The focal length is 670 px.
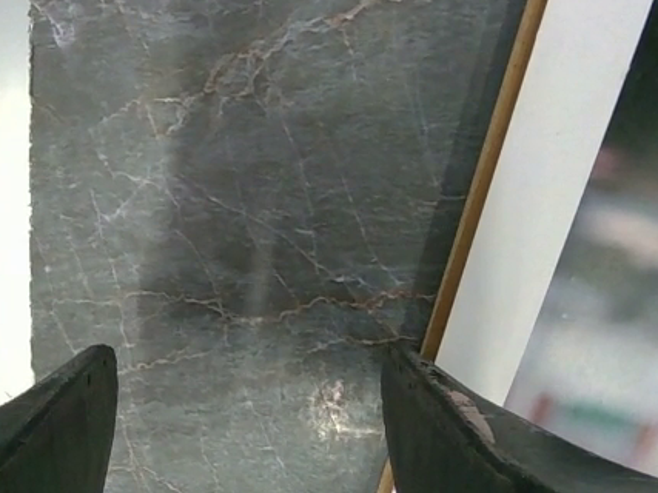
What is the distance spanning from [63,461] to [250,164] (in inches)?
2.89

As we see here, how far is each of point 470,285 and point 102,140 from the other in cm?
8.8

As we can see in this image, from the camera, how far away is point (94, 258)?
15.8 cm

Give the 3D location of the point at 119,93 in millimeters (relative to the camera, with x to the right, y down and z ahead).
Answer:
(-47, -34, 146)

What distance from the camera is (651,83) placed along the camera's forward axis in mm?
126

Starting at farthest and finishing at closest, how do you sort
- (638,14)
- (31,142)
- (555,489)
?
(31,142) > (638,14) > (555,489)

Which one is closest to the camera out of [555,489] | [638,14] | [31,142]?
[555,489]

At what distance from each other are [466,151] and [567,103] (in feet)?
0.066

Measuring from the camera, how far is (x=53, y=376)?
115 mm

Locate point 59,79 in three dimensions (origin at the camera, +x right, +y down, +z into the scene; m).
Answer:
(-0.062, -0.038, 0.147)

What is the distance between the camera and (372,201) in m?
0.144

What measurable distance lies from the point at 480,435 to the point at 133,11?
0.109m

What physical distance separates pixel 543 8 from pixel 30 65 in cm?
10.9

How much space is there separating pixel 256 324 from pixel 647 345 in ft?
0.272

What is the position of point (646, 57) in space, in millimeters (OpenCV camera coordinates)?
(55, -33, 125)

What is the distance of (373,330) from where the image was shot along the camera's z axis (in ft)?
0.496

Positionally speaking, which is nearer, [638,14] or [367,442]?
[638,14]

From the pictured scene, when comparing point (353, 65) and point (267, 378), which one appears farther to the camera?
point (267, 378)

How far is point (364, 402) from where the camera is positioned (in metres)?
0.156

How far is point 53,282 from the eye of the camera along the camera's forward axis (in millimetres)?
162

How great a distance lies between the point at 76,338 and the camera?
0.165 m

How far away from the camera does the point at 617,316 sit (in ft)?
0.464
